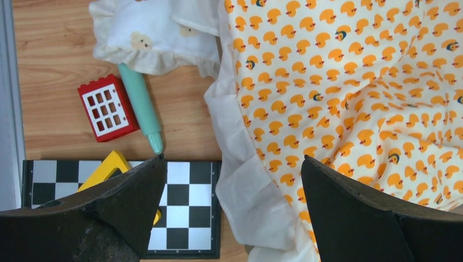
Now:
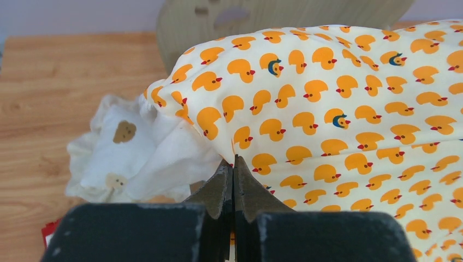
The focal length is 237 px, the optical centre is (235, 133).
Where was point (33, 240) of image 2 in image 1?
[71, 103]
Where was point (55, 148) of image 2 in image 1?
[76, 19]
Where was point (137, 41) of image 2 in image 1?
out of view
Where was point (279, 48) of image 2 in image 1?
out of view
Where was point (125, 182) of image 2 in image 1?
[150, 43]
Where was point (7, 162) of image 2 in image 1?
[34, 32]
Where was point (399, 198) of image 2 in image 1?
out of view
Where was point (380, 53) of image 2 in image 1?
out of view
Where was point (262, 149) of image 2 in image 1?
out of view
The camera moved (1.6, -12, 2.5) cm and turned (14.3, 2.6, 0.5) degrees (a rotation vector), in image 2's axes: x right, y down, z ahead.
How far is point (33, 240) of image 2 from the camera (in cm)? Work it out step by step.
In image 1: (71, 103)
Lens distortion: small
Without the rotation = (71, 103) rotated by (-14.3, -2.6, -0.5) degrees = (54, 164)
Parallax in y = 164 - 240 = -76 px
Pixels from centre = 164 - 133 = 31 px
Depth = (focal length × move down - pixels from centre × move ahead) / parallax = (237 × (-12) - 31 × 2.5) / (-76) = (-2844 - 77.5) / (-76) = -2921.5 / (-76) = 38.4 cm
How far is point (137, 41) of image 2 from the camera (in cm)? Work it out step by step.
In image 1: out of view, so can't triangulate
Depth ≈ 48.3 cm
